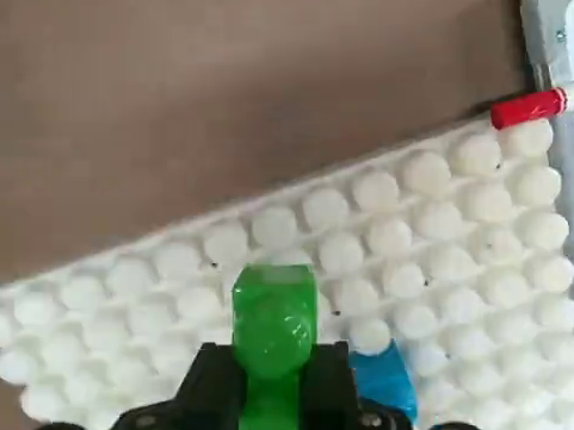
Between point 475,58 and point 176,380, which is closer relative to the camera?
point 475,58

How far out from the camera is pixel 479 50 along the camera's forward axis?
28.1cm

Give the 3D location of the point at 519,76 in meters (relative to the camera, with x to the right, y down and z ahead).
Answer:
(0.147, -0.088, 0.285)

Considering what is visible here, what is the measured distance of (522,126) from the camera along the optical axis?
0.844 ft

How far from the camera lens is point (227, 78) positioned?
0.933 ft

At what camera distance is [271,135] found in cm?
29.5

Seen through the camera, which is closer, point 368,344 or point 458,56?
point 458,56

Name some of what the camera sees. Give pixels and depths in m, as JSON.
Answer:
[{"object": "green block", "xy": [271, 361], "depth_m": 0.130}]

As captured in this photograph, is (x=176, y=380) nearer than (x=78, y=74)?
No

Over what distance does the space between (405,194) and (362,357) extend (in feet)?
0.373

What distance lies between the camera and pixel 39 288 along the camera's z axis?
29.1 cm

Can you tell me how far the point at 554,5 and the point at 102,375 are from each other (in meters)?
0.354

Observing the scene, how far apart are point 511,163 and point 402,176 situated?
0.215 ft

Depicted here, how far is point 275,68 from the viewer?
0.283 m

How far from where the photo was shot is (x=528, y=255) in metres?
0.290

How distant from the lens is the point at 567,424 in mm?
327

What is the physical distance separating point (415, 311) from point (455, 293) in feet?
0.091

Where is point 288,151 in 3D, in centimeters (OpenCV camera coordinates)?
(0.1, -4.1, 29.8)
